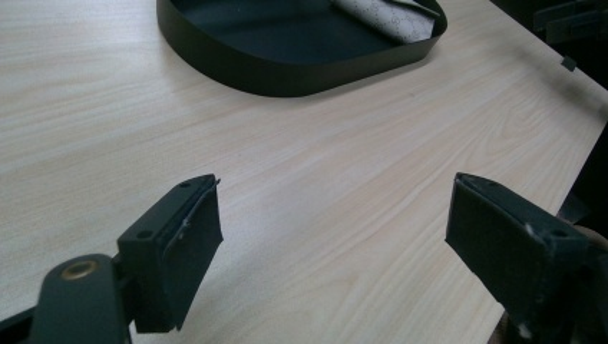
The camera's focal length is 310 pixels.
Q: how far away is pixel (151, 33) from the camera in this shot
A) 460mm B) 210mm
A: B
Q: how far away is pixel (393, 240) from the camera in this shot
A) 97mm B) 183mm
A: B
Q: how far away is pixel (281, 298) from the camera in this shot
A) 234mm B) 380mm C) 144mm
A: C
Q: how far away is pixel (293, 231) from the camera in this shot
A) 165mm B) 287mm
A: A
